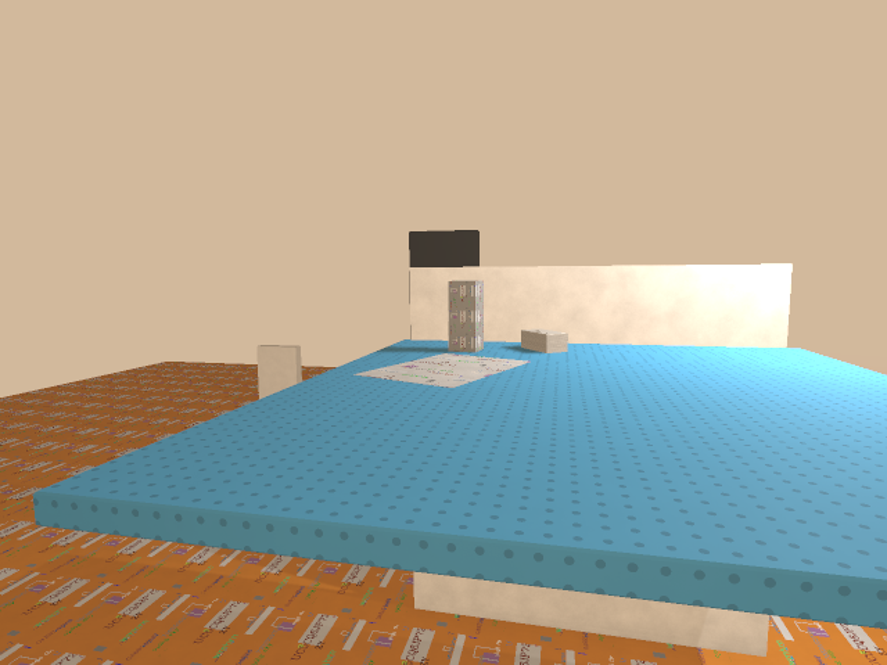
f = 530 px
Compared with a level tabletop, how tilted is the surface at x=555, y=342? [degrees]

90°

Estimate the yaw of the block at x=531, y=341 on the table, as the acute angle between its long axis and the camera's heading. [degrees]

24°

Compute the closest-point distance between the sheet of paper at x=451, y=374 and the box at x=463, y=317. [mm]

34 millimetres

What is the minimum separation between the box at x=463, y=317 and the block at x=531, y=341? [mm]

96 millimetres

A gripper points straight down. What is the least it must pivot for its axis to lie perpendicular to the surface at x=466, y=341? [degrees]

90°

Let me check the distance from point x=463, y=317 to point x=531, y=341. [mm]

173 millimetres

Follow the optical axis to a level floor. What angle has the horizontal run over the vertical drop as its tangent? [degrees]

84°

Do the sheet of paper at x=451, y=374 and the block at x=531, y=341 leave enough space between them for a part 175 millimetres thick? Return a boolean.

false

